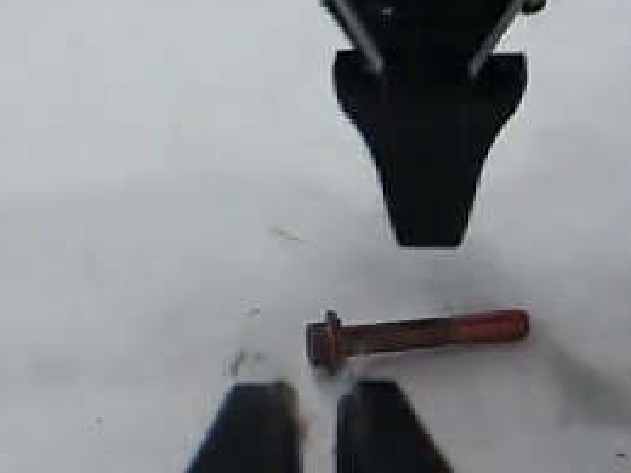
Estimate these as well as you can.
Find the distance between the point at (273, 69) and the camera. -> Approx. 545 millimetres
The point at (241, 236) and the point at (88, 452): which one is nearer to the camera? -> The point at (88, 452)
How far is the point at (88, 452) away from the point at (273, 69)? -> Approx. 238 millimetres
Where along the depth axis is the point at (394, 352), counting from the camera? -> Approx. 391 millimetres
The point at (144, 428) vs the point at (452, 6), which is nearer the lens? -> The point at (452, 6)
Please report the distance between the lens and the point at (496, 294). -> Approx. 414 millimetres
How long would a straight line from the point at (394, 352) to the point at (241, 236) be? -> Approx. 83 millimetres
